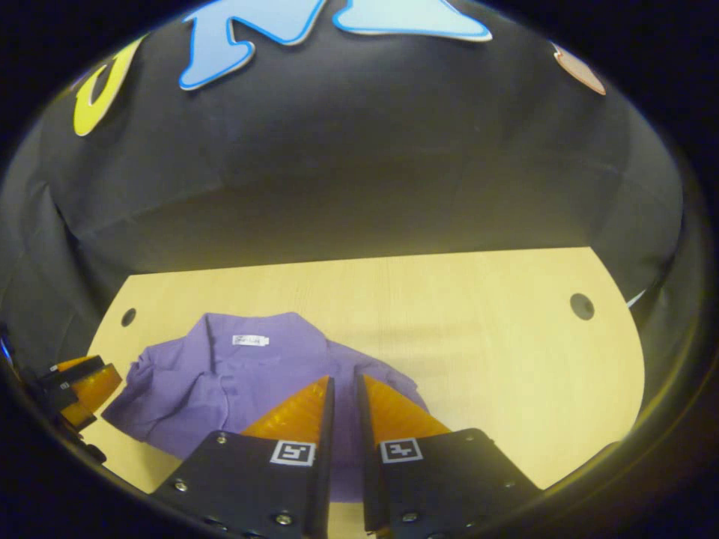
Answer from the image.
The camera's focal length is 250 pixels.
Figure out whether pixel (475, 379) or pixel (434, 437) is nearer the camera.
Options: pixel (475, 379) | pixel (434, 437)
pixel (434, 437)
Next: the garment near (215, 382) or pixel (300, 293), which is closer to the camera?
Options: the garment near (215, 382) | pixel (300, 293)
the garment near (215, 382)
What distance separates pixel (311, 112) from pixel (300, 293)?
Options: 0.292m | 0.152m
0.292m
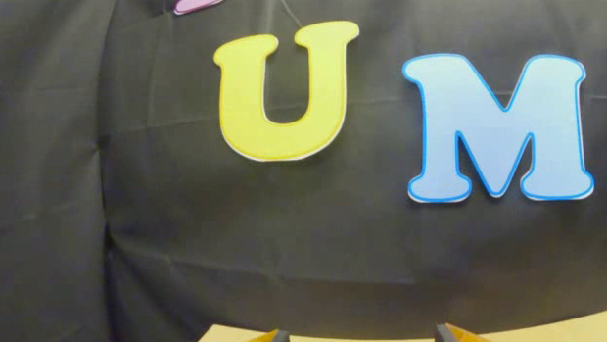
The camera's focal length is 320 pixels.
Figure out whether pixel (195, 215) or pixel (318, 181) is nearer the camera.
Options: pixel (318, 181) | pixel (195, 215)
pixel (318, 181)
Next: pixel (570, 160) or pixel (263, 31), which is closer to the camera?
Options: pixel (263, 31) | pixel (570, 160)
pixel (570, 160)
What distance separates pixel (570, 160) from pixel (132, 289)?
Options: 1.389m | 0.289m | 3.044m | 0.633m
1.389m
